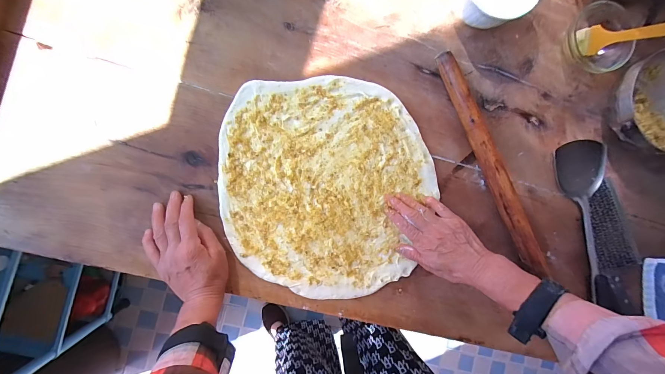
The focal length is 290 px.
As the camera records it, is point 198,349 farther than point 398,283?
No

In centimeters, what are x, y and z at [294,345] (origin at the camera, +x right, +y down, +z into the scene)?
(-10.7, 45.0, 81.3)

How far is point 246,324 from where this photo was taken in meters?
1.101

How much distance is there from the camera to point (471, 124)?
425 mm

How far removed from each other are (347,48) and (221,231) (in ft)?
1.072

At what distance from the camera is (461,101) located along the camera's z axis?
42.4 cm

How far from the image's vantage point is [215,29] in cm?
41.2

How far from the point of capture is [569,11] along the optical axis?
463 millimetres

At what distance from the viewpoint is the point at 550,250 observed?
0.471 meters

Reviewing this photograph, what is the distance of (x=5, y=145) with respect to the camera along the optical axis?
1.259ft

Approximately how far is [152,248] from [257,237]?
0.136 meters

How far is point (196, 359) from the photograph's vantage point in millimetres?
291

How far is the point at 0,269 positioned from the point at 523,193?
969mm

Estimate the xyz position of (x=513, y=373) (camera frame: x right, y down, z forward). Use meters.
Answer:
(0.749, 0.772, 1.182)

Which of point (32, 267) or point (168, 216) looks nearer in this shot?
point (168, 216)

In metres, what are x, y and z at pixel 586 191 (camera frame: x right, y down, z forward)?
(0.419, 0.008, 0.471)

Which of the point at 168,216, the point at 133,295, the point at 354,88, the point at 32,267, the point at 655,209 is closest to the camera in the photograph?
the point at 168,216

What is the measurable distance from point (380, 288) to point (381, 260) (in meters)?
0.043

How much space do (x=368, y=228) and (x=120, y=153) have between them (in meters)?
0.366

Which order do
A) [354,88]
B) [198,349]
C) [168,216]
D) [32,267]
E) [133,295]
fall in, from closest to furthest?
1. [198,349]
2. [168,216]
3. [354,88]
4. [32,267]
5. [133,295]

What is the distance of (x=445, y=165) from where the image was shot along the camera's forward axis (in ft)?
1.465

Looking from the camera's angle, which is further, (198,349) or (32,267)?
(32,267)

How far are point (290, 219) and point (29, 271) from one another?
2.601 ft
